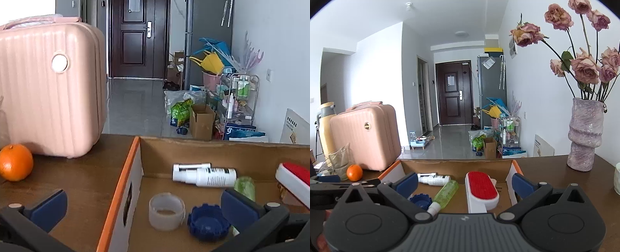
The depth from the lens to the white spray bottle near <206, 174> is 35.2 centimetres.
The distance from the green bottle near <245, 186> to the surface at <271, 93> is 155.6 centimetres.
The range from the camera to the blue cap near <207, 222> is 26.9 centimetres.
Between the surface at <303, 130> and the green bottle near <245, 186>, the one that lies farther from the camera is the surface at <303, 130>.
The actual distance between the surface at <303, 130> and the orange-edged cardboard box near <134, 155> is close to 119.4 centimetres.
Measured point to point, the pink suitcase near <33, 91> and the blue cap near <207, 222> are 32.5 centimetres apart.
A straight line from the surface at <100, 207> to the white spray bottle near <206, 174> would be 16.1 centimetres long.
